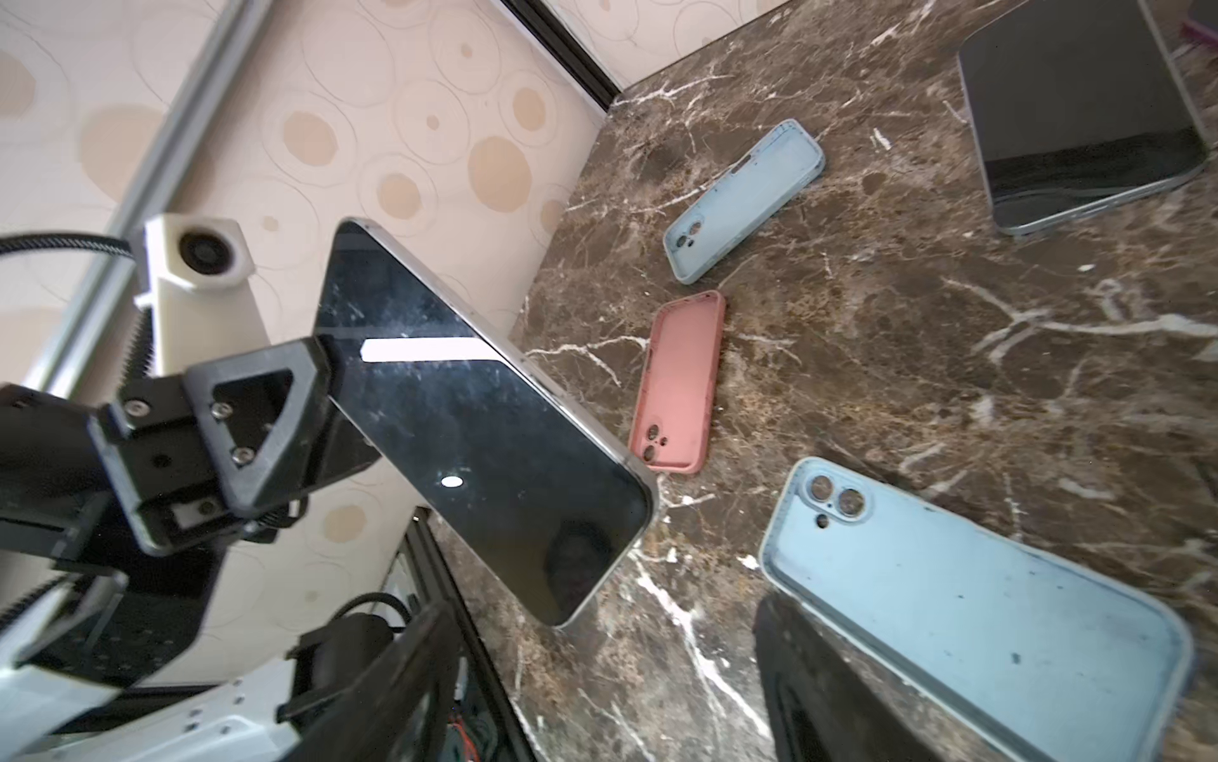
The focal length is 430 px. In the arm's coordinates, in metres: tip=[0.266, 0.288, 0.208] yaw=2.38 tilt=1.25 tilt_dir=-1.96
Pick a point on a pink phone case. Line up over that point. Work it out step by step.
Pink phone case: at (670, 432)
Going straight down, the gripper lands at: (898, 659)
Gap right in the image ≈ -0.114 m
Gap up in the image ≈ 0.156 m
Image right, in the arm's axes = (cos(yaw), sin(yaw)) = (cos(2.38), sin(2.38)) = (-0.724, 0.690)
Image up, in the arm's axes = (-sin(yaw), cos(yaw)) = (-0.690, -0.724)
Move = gap right × image right + gap up × image up = -0.114 × (-0.724, 0.690) + 0.156 × (-0.690, -0.724) = (-0.025, -0.192) m
New position = tip + move = (0.266, 0.288) + (-0.025, -0.192) = (0.241, 0.096) m
Length of the move = √((-0.025)² + (-0.192)²) = 0.194 m
Already lined up (within 0.02 m)? 0.194 ≥ 0.02, so no
